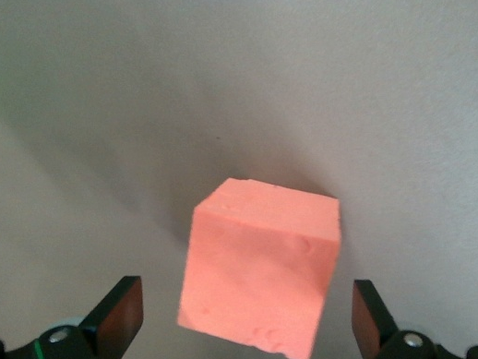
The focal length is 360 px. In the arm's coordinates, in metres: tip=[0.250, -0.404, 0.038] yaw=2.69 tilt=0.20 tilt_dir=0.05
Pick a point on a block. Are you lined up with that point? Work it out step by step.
Block: at (264, 246)
Where the gripper would land: (248, 298)
Offset right in the image ≈ 0.011 m
Offset up in the image ≈ 0.031 m
Image right, in the arm's axes = (cos(yaw), sin(yaw)) = (cos(2.69), sin(2.69)) = (-0.900, 0.436)
Image up, in the arm's axes = (-sin(yaw), cos(yaw)) = (-0.436, -0.900)
Move = offset right × image right + offset up × image up = 0.011 × (-0.900, 0.436) + 0.031 × (-0.436, -0.900) = (-0.023, -0.023) m
New position = tip + move = (0.250, -0.404) + (-0.023, -0.023) = (0.227, -0.427) m
Distance to move = √((-0.023)² + (-0.023)²) = 0.033 m
Lined up (within 0.02 m)? 0.033 ≥ 0.02, so no
